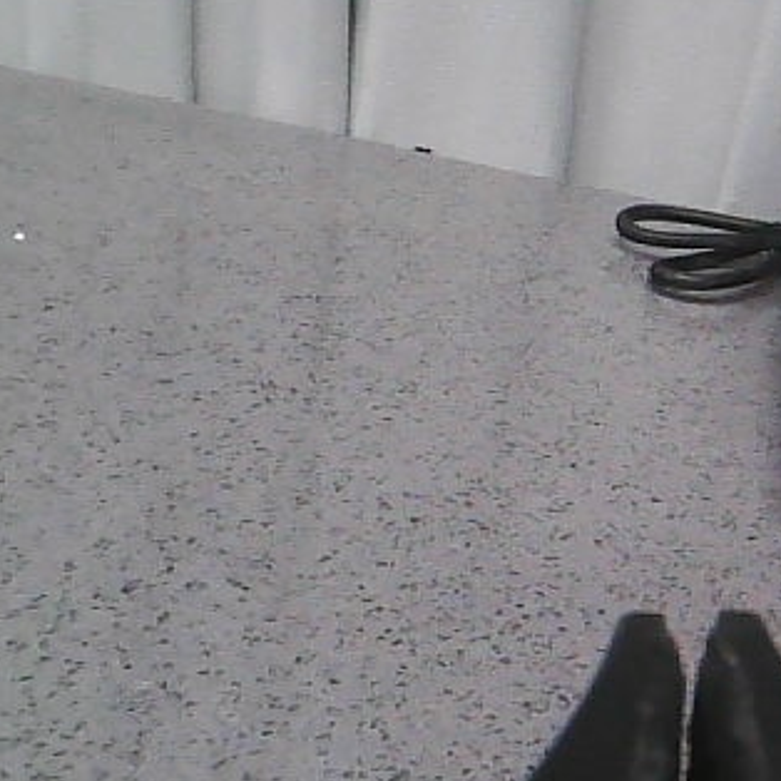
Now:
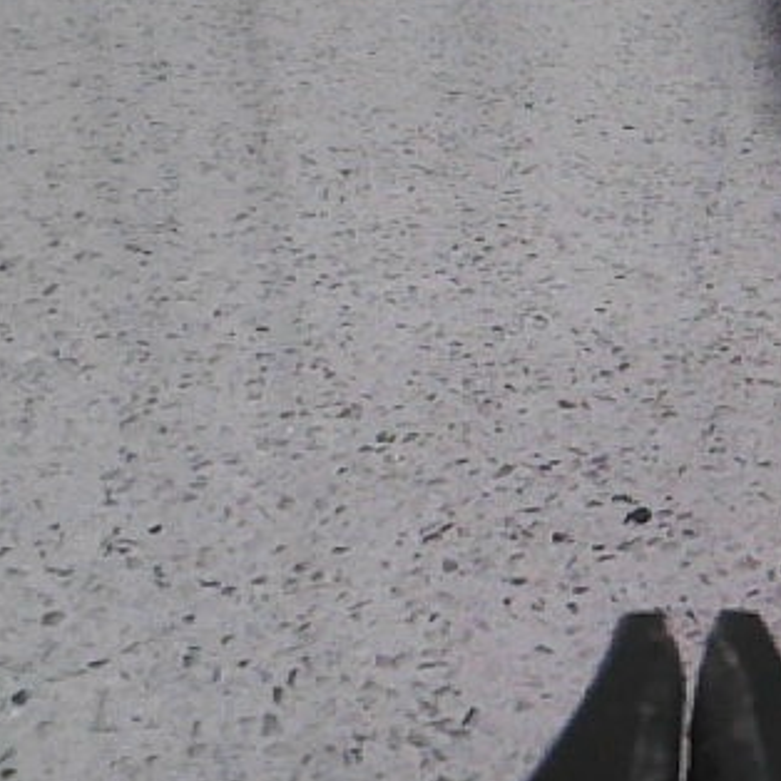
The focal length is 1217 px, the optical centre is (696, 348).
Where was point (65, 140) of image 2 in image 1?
[181, 454]
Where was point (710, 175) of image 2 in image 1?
[718, 560]
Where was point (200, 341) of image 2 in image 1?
[277, 683]
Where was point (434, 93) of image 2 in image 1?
[493, 440]
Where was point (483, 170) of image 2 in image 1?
[528, 530]
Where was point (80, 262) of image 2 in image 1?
[185, 586]
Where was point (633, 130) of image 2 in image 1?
[658, 502]
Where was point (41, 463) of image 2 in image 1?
out of view
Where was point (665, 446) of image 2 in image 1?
out of view
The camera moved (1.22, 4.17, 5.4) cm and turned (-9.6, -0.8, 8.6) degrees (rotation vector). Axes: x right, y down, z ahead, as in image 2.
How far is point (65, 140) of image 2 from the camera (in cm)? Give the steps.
In image 1: (181, 454)
Lens distortion: small
Without the rotation = (181, 454) rotated by (9.6, 0.8, -8.6) degrees = (210, 324)
Parallax in y = 324 - 140 = 184 px
Pixels from centre = 324 - 348 = -24 px
Depth = (focal length * move down - pixels from centre * move ahead) / parallax = (1217 * 4.17 - (-24) * 5.4) / 184 = (5074.89 - (-129.6)) / 184 = 5204.49 / 184 = 28.3 cm
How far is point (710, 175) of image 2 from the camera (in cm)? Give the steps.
In image 1: (718, 560)
Lens distortion: small
Without the rotation = (718, 560) rotated by (9.6, 0.8, -8.6) degrees = (750, 348)
Parallax in y = 348 - 175 = 173 px
Pixels from centre = 348 - 348 = 0 px
Depth = (focal length * move down - pixels from centre * move ahead) / parallax = (1217 * 4.17 - 0 * 5.4) / 173 = (5074.89 - 0) / 173 = 5074.89 / 173 = 29.3 cm
